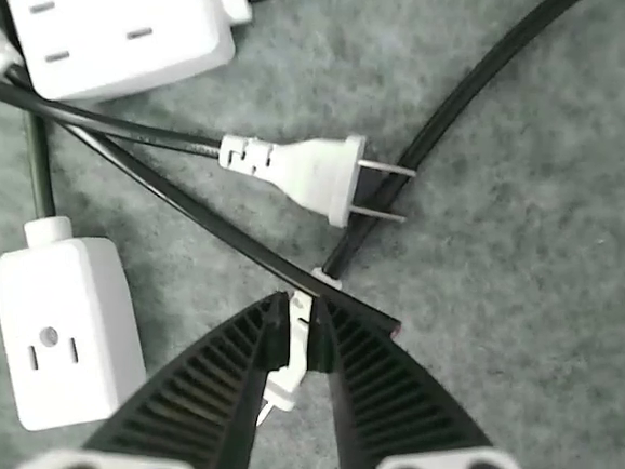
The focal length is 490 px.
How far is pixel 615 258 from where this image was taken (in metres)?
0.13

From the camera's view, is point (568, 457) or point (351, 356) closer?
point (351, 356)

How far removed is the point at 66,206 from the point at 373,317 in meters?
0.10

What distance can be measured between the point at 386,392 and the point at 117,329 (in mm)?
83

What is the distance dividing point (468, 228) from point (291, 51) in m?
0.07

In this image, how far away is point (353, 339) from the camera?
0.11 meters

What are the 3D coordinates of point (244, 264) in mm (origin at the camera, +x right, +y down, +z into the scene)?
(-20, 9, 146)

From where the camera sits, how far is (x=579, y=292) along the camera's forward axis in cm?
13.4

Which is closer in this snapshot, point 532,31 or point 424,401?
point 424,401

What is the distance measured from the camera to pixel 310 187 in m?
0.13

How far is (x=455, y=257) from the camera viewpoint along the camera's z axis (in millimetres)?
137

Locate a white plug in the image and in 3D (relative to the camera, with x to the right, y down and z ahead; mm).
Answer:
[278, 391], at (-9, 43, 134)

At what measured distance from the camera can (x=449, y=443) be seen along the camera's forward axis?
8.2 centimetres

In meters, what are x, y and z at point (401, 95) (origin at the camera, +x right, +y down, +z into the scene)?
(0.024, -0.038, 0.133)

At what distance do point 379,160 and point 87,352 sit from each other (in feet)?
0.31

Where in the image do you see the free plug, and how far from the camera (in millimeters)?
(304, 176), 129 millimeters

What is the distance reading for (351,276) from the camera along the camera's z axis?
14.2 cm

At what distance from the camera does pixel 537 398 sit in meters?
0.14

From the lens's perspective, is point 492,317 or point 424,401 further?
point 492,317
